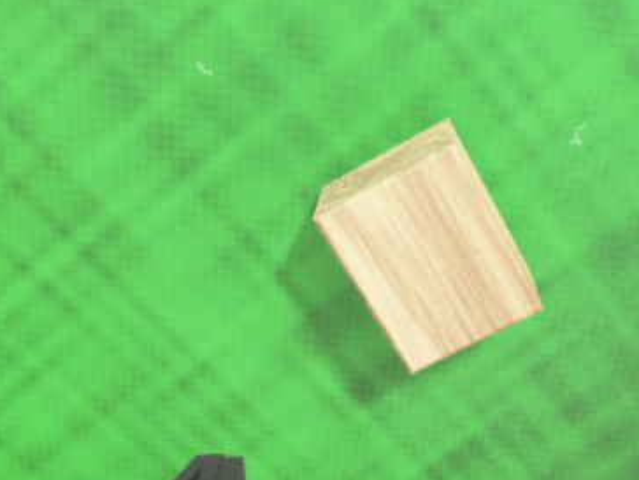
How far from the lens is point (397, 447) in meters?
0.160

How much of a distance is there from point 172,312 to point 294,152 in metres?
0.037

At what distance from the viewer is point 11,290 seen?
0.156 meters

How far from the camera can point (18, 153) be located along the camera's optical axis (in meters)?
0.147

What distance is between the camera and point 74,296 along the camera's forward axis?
0.509 feet

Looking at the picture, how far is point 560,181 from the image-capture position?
0.456 feet

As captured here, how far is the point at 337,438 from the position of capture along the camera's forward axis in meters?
0.161

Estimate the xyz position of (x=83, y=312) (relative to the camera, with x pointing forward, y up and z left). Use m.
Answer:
(0.156, -0.013, 0.042)

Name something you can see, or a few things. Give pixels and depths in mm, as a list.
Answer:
- block (427, 248): 126 mm

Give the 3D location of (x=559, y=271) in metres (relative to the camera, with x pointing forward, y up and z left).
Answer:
(0.144, -0.005, -0.042)

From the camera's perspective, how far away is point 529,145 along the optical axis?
13.7 centimetres

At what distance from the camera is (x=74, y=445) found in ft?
0.546

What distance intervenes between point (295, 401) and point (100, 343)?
0.121ft
